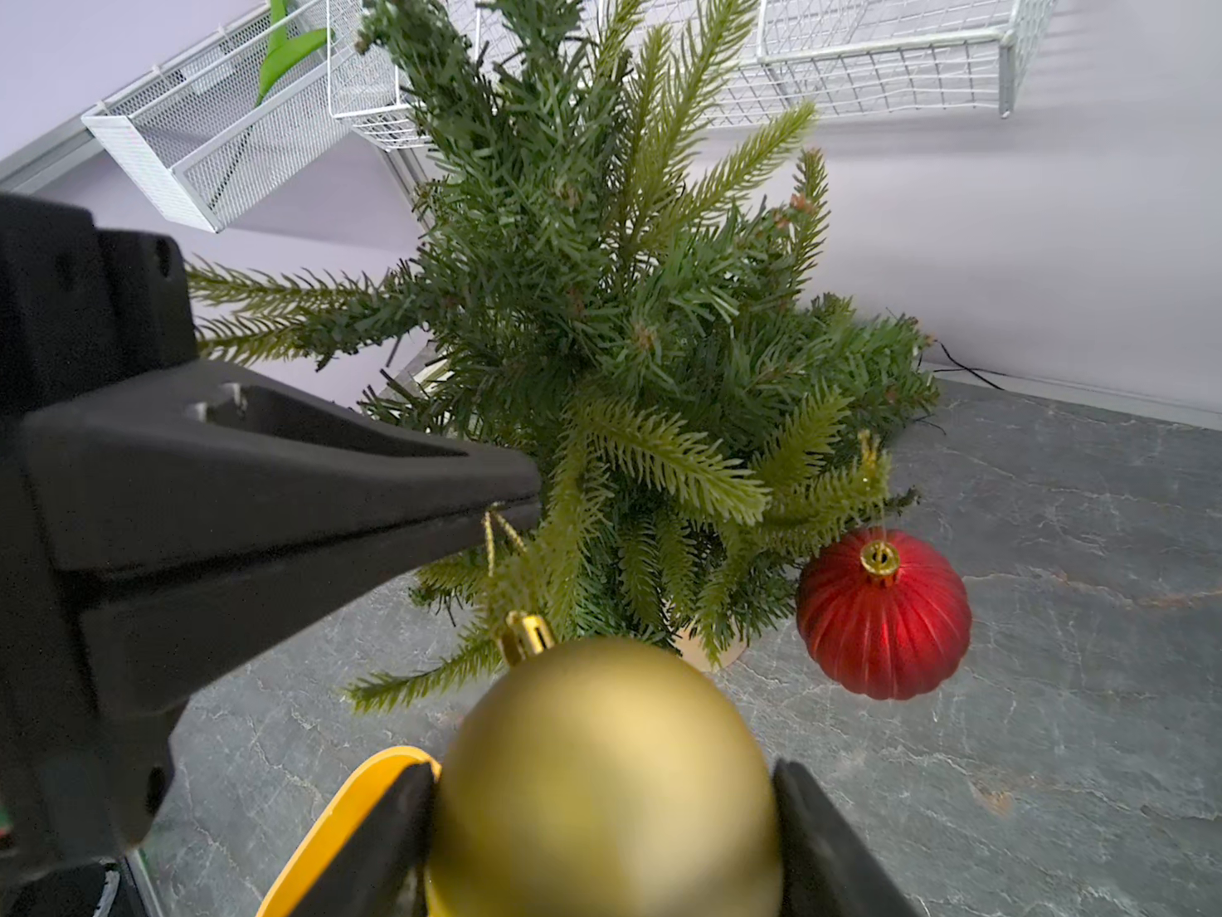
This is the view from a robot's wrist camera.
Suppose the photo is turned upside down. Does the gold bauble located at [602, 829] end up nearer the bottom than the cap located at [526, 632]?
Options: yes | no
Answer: no
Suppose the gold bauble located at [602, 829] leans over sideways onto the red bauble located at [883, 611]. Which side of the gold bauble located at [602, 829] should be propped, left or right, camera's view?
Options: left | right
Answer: right
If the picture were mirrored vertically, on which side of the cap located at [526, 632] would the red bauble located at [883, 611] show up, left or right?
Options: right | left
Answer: right
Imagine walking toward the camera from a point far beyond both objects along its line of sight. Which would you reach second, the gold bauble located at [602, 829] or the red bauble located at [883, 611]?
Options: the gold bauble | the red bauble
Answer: the gold bauble
